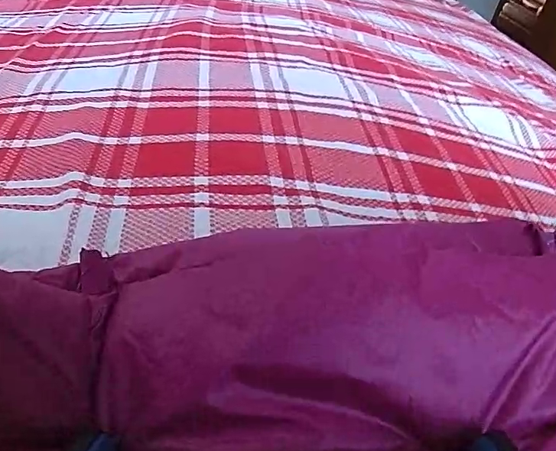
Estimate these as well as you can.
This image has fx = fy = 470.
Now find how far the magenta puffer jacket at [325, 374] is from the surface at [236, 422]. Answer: Roughly 0.028 metres in a straight line.
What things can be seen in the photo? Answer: A shiny purple padded fabric item, a checked cloth spread beneath it, a brown object in the top right corner, and two dark tips at the bottom edge.
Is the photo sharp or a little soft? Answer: A little soft
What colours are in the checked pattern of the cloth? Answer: Red and white
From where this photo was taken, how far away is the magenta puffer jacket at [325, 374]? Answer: Looks like 0.125 metres.
